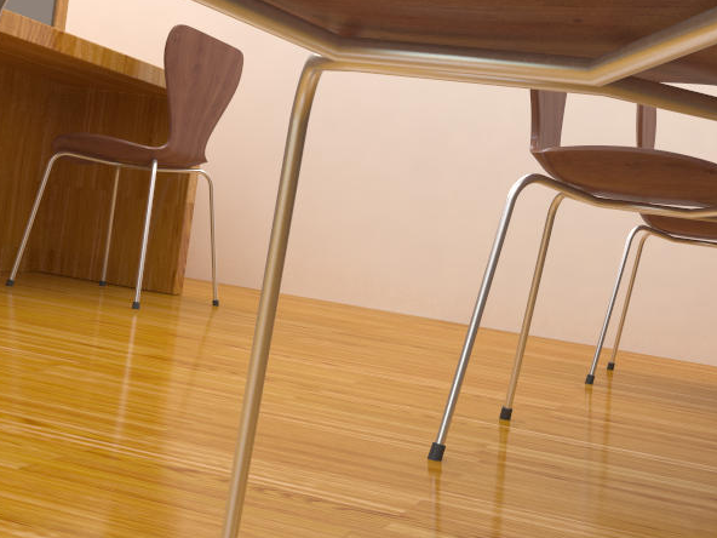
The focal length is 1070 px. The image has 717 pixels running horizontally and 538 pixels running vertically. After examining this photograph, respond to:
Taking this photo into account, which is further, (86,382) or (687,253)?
(687,253)

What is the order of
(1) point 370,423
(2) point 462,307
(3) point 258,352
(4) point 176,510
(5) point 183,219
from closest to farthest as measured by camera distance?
(3) point 258,352 → (4) point 176,510 → (1) point 370,423 → (5) point 183,219 → (2) point 462,307

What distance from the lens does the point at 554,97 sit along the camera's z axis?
58.7 inches

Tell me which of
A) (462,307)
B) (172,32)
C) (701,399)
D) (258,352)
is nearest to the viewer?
(258,352)

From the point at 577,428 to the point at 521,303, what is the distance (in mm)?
1848

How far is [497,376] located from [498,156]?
146 cm

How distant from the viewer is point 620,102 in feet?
11.2

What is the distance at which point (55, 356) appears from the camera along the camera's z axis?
65.9 inches

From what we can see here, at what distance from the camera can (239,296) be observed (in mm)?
3396

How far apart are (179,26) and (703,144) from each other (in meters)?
1.69

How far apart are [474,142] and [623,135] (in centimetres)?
49

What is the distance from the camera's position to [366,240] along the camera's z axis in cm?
370

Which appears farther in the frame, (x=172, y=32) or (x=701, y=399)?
(x=172, y=32)

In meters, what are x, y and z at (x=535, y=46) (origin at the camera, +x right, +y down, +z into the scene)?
(0.08, -0.10, 0.49)

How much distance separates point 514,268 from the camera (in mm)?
3525

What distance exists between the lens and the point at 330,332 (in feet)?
8.70

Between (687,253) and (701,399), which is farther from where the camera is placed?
(687,253)

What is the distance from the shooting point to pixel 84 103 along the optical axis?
10.5 ft

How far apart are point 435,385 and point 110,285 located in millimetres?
1460

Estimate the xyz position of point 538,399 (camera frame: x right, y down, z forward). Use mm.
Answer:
(331, 239, 1962)

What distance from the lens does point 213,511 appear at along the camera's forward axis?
94 cm

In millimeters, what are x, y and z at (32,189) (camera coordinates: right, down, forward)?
(-941, -229, 3141)

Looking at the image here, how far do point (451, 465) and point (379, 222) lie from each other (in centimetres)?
245
